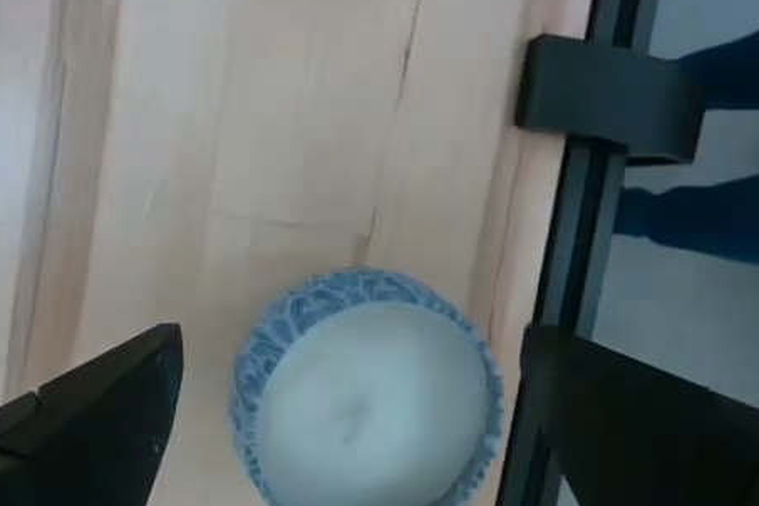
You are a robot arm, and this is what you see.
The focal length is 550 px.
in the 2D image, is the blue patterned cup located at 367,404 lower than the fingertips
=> yes
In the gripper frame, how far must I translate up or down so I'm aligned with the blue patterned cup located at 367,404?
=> 2.5 cm down
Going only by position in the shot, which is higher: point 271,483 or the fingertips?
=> the fingertips
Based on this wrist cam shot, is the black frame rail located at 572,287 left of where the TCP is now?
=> no
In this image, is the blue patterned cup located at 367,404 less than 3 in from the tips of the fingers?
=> yes
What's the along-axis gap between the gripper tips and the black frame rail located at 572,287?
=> 7.2 cm
